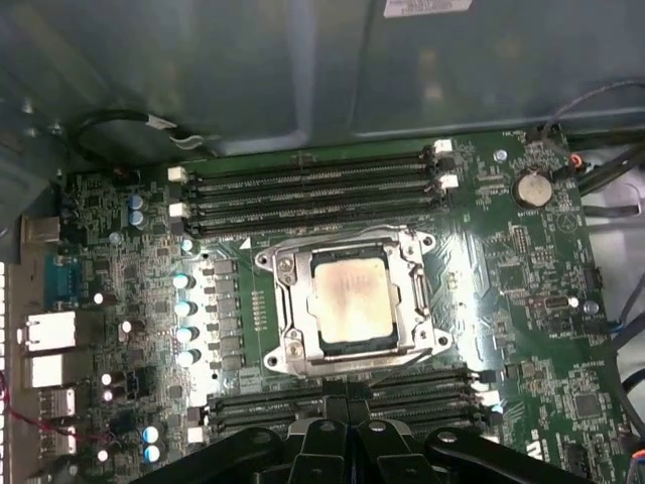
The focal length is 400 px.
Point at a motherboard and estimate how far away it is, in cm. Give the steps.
Position in the image: (421, 269)
Edge pixels: (25, 307), (602, 306)
Size in pixels = √((602 - 25)² + (307 - 306)²) = 577 px
Actual size ≈ 31.2 cm
Distance from the camera = focal length · actual size / size in pixels = 400 · 31.2 / 577 = 21.6 cm
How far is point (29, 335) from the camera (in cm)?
19.0
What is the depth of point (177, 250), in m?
0.228
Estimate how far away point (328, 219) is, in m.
0.231
